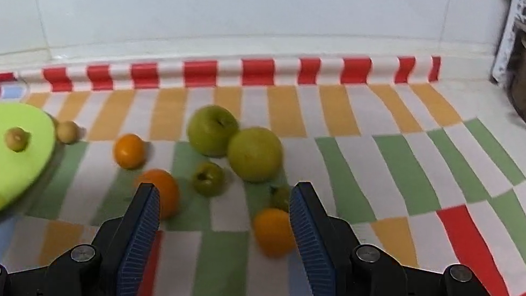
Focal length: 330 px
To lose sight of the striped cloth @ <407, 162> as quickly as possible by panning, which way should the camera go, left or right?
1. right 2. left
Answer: 2. left
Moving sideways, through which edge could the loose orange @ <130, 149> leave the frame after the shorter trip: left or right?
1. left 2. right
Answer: 1. left
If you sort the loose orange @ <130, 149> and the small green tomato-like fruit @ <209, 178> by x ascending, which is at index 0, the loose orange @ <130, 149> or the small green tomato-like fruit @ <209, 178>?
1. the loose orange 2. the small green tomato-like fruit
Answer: 1. the loose orange
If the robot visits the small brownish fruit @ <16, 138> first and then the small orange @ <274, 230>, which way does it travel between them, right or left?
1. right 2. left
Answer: 1. right
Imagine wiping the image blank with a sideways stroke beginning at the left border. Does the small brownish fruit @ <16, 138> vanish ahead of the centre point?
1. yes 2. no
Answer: 1. yes
